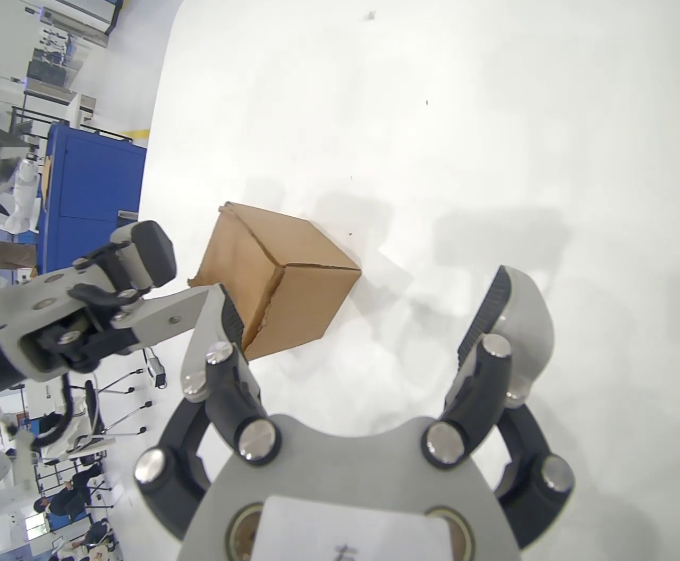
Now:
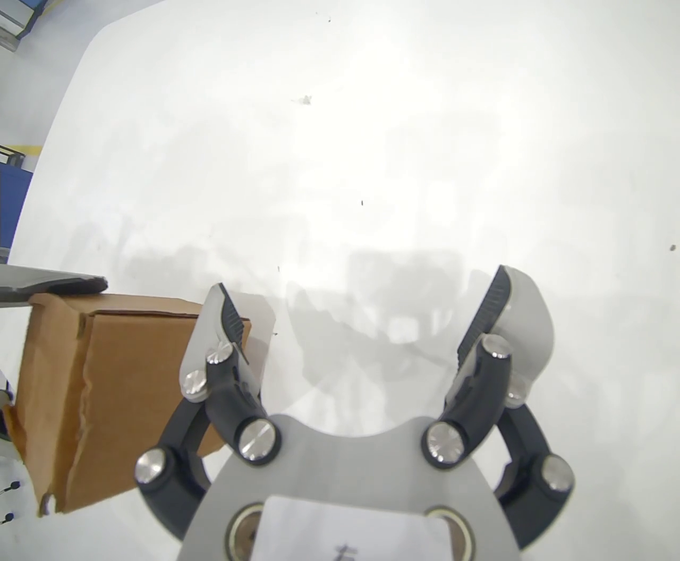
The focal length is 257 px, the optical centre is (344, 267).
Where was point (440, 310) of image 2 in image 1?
[503, 192]
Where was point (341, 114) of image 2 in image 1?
[406, 20]
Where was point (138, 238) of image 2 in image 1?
[237, 174]
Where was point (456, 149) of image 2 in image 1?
[525, 29]
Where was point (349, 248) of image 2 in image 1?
[414, 147]
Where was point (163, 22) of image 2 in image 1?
out of view
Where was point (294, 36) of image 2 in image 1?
out of view
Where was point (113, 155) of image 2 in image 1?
[210, 111]
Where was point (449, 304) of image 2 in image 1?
[513, 185]
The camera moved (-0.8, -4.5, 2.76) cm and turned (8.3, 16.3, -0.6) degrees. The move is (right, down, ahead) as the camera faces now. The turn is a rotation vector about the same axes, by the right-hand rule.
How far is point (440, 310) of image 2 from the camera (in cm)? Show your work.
Match in image 1: (503, 192)
Lens distortion: small
Without the rotation = (503, 192) rotated by (-8.3, -16.3, 0.6) degrees = (413, 239)
Shift in y = 239 - 310 = -71 px
Pixels from centre = 239 - 267 = -28 px
Depth = (focal length * move down - pixels from centre * move ahead) / shift = (257 * (-4.5) - (-28) * 2.76) / (-71) = (-1156.5 - (-77.28)) / (-71) = -1079.22 / (-71) = 15.2 cm
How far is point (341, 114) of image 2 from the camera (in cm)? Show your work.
Match in image 1: (406, 20)
Lens distortion: too large to triangulate
Depth ~ 19.3 cm
